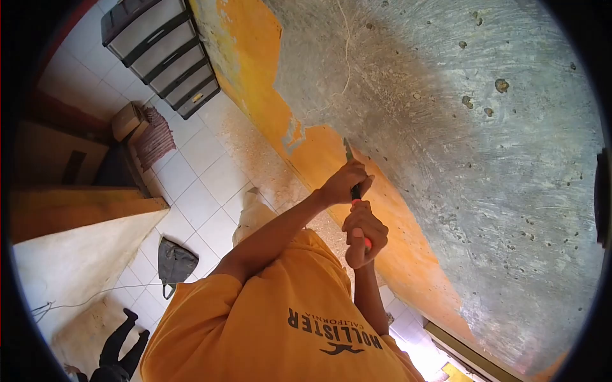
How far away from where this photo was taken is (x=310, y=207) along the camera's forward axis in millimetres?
444

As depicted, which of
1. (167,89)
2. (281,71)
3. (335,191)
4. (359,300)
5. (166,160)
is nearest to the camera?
(359,300)

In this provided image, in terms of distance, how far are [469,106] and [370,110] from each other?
0.697 ft

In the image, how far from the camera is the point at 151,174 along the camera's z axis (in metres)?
1.220

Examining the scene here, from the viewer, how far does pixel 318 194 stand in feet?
1.519

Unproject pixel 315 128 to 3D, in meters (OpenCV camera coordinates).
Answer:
(0.015, -0.238, 0.644)

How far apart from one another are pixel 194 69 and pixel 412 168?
1284 millimetres

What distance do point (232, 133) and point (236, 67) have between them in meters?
0.695

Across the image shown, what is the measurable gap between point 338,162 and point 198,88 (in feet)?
3.861

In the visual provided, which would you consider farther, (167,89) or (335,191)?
(167,89)

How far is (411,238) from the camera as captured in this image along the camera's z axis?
2.037 ft

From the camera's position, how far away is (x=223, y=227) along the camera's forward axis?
4.577 feet

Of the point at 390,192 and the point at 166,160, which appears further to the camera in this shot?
the point at 166,160

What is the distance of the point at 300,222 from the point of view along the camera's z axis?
1.428ft

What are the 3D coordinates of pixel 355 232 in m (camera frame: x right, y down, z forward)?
(0.069, 0.053, 0.294)

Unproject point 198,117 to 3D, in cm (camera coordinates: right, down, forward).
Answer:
(-92.2, -66.9, 132.4)

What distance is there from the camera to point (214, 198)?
1.375 metres

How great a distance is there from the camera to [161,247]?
1.258 m

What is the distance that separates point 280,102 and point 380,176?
477 mm

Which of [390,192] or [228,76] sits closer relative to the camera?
[390,192]

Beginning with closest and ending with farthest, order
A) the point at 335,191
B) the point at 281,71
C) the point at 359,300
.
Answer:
the point at 359,300 → the point at 335,191 → the point at 281,71

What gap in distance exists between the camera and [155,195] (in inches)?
49.21

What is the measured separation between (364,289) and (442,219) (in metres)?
0.248
